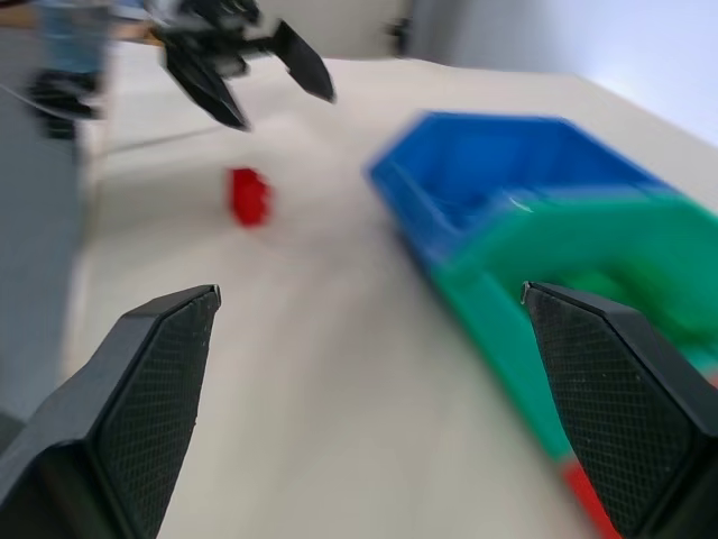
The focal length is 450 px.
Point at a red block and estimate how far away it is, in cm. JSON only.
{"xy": [248, 197], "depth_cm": 29.6}
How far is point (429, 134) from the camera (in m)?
0.330
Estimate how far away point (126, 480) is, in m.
0.060
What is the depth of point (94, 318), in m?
0.232
